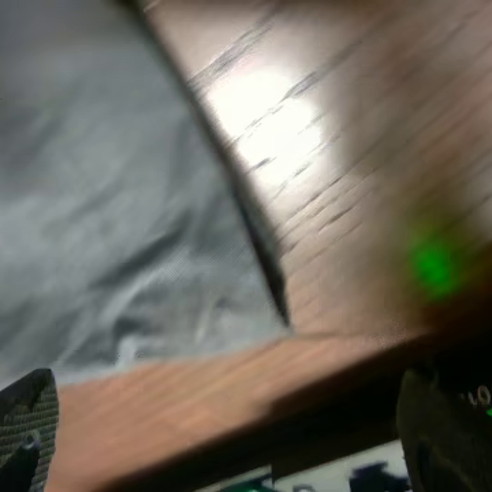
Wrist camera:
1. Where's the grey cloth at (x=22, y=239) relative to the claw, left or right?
left
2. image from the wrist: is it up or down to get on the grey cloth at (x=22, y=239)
up
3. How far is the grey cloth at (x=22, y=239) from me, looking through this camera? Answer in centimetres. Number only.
13.4
